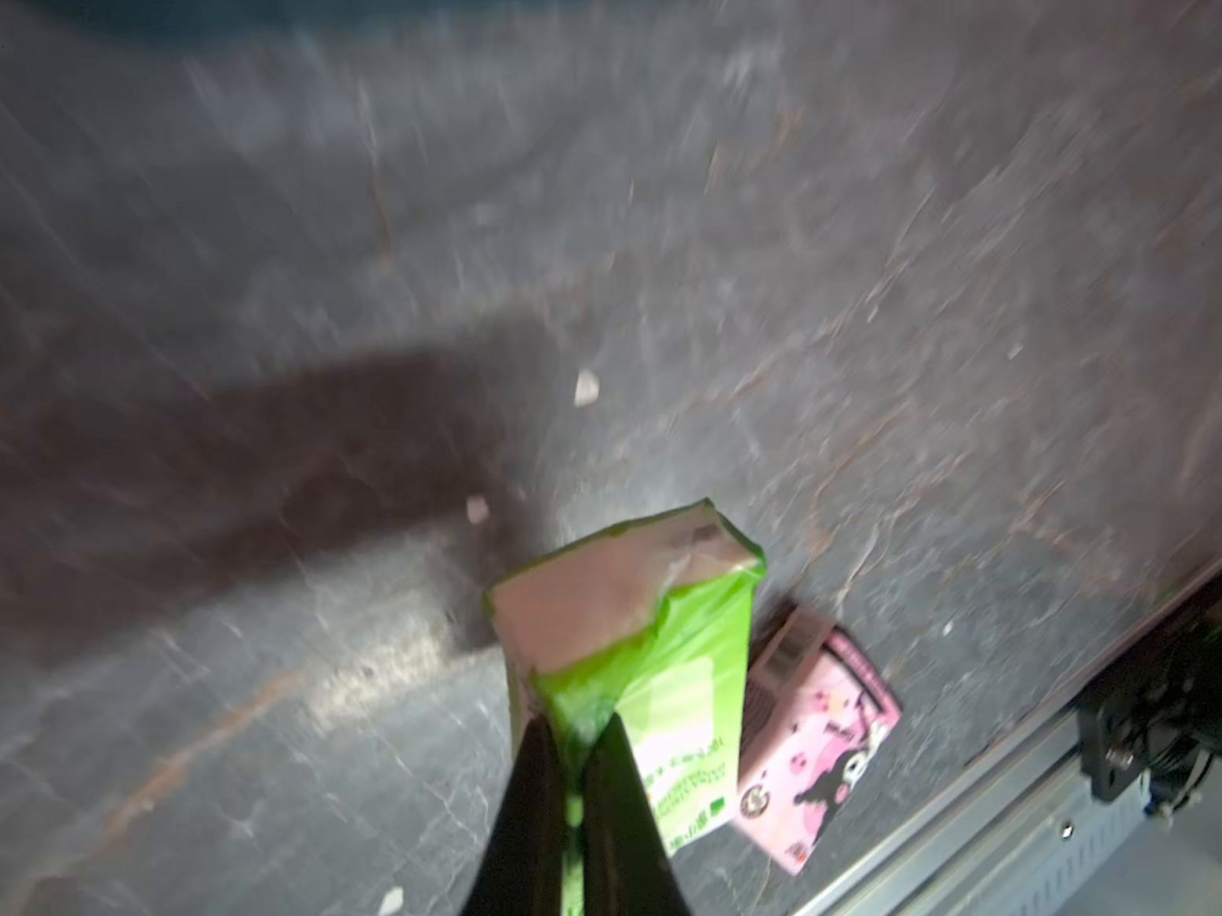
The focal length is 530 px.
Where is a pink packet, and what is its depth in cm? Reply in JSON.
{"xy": [821, 705], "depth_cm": 18.3}
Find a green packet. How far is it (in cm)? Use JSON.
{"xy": [622, 619], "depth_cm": 8.8}
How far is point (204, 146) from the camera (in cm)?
12.4
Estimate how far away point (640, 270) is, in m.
0.17
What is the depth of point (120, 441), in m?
0.12
